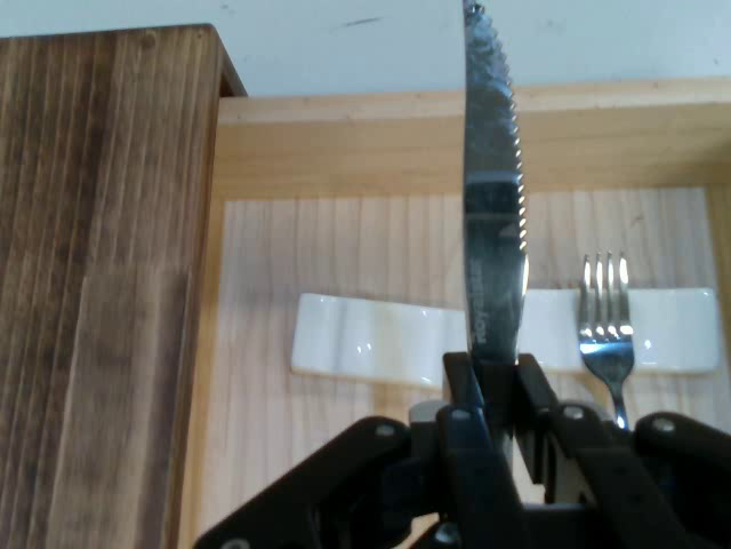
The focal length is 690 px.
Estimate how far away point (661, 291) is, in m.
0.37
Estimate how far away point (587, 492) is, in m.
0.11
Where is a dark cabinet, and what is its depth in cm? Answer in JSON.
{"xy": [96, 285], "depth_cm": 31.1}
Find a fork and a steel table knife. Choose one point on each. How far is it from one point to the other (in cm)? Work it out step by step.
Fork: at (602, 315), depth ~ 36.5 cm
Steel table knife: at (492, 207), depth ~ 16.4 cm
Difference across the image ~ 10.1 cm
Depth difference = 36.5 - 16.4 = 20.1 cm
Straight-line distance = sqrt(difference across the image**2 + depth difference**2) = sqrt(10.1**2 + 20.1**2) = 22.5 cm
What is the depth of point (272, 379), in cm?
39.8
